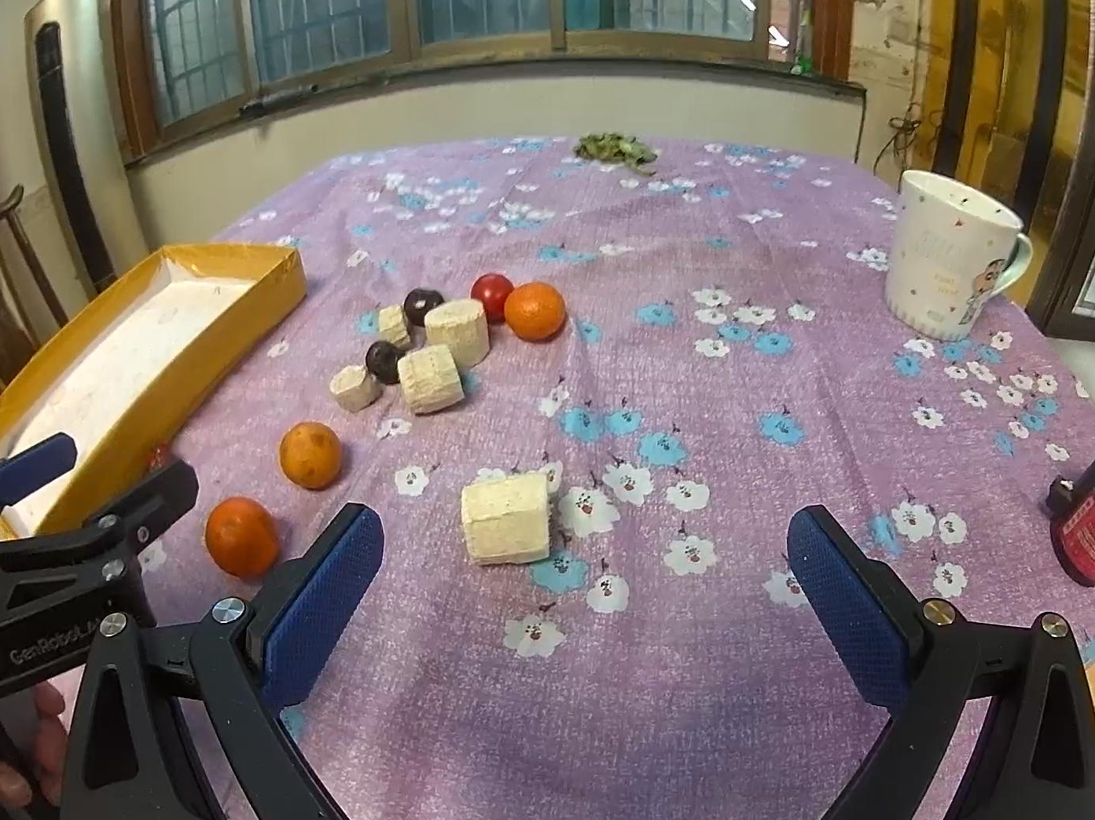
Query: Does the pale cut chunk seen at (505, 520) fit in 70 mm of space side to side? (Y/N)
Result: Y
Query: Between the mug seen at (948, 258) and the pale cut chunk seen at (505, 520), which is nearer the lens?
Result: Going with the pale cut chunk.
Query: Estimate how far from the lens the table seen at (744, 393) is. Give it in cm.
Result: Maybe 25 cm.
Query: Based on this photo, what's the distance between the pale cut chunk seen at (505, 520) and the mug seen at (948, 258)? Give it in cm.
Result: 31 cm or so.
